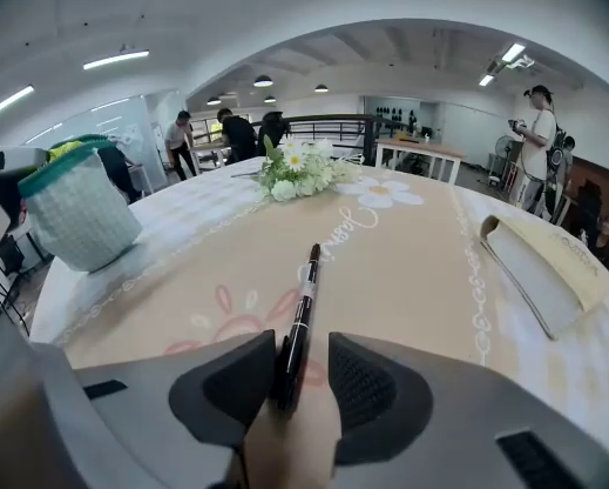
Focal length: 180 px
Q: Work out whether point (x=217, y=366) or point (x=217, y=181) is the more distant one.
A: Point (x=217, y=181).
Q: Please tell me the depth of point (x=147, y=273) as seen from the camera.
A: Approx. 167 millimeters.
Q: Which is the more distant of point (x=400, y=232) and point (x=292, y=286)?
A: Point (x=400, y=232).
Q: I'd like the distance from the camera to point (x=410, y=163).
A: Approx. 3144 millimeters.
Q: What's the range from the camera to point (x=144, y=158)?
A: Approx. 3112 millimeters.
